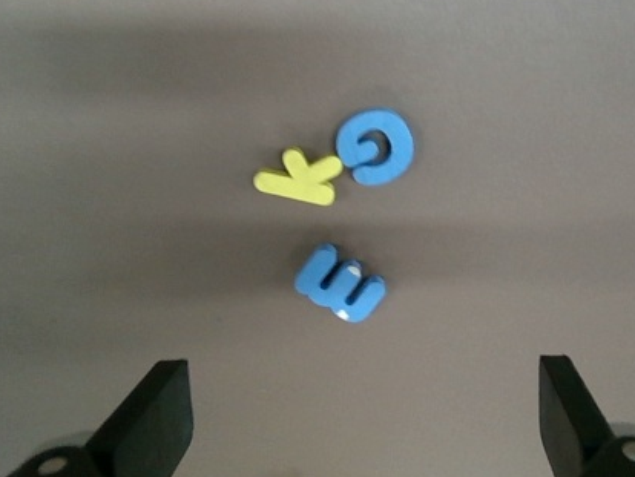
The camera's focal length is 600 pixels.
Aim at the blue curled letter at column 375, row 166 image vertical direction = up
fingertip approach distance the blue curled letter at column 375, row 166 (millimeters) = 95
